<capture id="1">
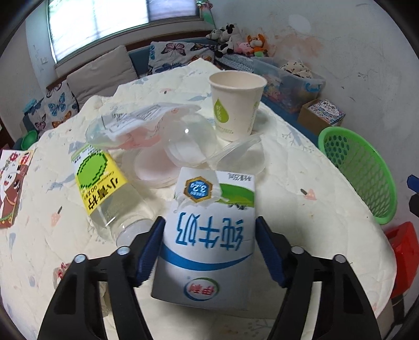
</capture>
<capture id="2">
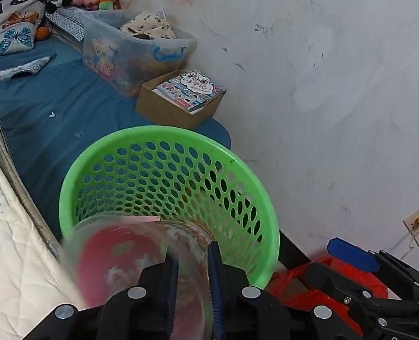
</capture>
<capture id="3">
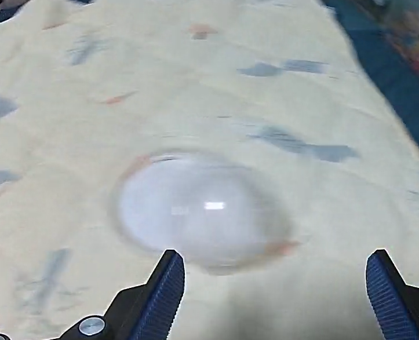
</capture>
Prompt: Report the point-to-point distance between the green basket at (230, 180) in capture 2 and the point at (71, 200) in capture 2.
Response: Approximately 235 millimetres

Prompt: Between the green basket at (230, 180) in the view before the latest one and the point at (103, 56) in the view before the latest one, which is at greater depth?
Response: The point at (103, 56) in the view before the latest one

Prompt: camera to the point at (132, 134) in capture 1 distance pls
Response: Approximately 117 millimetres

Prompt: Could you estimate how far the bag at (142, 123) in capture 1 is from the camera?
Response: Approximately 119 millimetres

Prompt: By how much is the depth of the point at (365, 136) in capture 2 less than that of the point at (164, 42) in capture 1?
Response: 333 millimetres

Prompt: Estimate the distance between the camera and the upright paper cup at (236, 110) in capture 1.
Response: Approximately 170 millimetres

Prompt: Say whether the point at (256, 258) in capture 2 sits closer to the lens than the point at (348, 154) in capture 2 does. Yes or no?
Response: Yes

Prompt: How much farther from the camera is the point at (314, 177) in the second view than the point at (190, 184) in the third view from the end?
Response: 697 millimetres

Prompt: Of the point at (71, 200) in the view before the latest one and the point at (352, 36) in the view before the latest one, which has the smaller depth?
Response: The point at (71, 200) in the view before the latest one

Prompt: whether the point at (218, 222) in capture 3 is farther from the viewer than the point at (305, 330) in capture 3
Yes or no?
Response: Yes

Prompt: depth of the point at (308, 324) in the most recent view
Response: Approximately 190 millimetres

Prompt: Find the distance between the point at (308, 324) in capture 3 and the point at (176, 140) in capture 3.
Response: Approximately 166 millimetres

